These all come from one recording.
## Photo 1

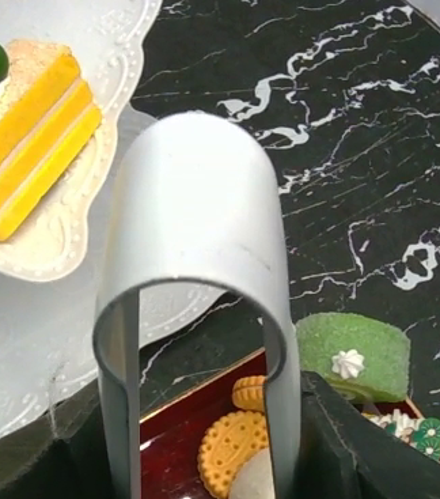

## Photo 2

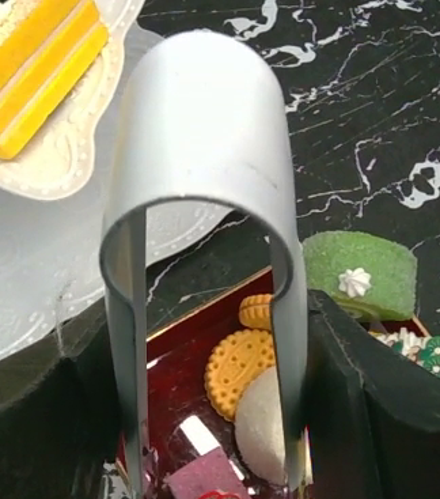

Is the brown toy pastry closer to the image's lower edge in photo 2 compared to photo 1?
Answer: no
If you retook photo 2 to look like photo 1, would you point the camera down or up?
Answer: up
